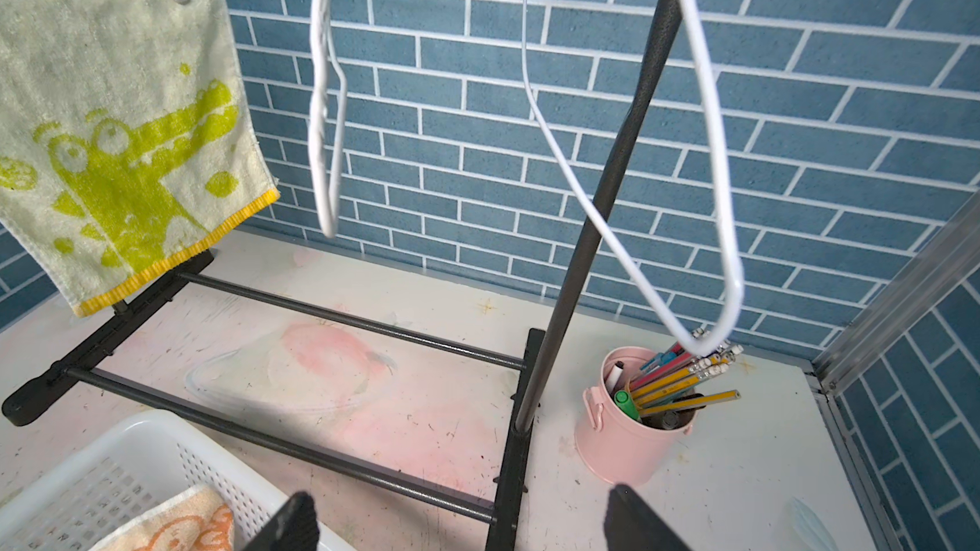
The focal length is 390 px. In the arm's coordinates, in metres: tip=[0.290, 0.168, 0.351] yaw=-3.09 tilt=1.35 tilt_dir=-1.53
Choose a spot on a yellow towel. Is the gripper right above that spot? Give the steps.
Yellow towel: pixel (88, 118)
Spot straight below the gripper: below the image
Error right in the image ≈ -0.326 m
Error up in the image ≈ 0.310 m
Image right, in the arm's axes = (cos(yaw), sin(yaw)) = (cos(-3.09), sin(-3.09)) = (-0.999, -0.052)
Image up, in the arm's axes = (-sin(yaw), cos(yaw)) = (0.052, -0.999)
Move = error right × image right + error up × image up = -0.326 × (-0.999, -0.052) + 0.310 × (0.052, -0.999) = (0.342, -0.293) m
Goal = tip + move = (0.290, 0.168) + (0.342, -0.293) = (0.632, -0.125) m
Length of the move = √(0.342² + (-0.293)²) = 0.450 m
Lined up (within 0.02 m)? 0.450 ≥ 0.02, so no
